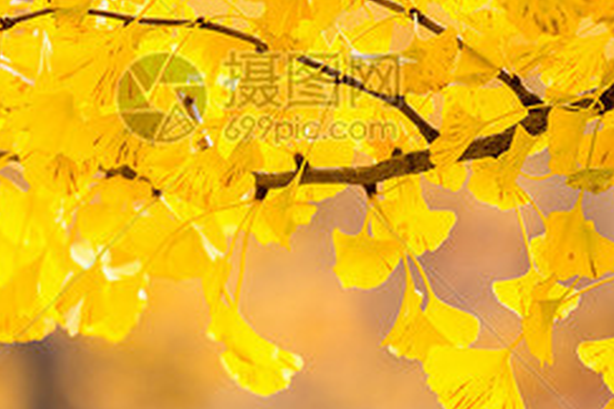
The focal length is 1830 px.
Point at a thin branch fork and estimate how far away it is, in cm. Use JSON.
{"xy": [243, 39], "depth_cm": 90.2}
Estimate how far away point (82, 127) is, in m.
0.874
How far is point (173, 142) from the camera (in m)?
0.922
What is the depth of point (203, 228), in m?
0.992
